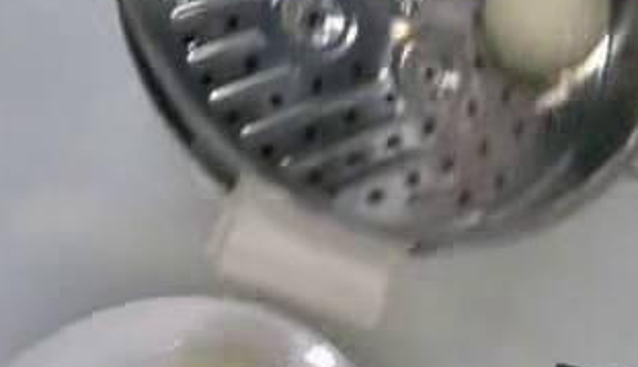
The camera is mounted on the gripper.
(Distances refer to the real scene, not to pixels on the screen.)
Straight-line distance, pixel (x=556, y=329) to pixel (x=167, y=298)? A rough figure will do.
30 centimeters

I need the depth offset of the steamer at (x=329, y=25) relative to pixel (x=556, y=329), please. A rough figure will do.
-14 centimeters

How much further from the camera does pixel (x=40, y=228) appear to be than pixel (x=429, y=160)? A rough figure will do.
10 centimeters

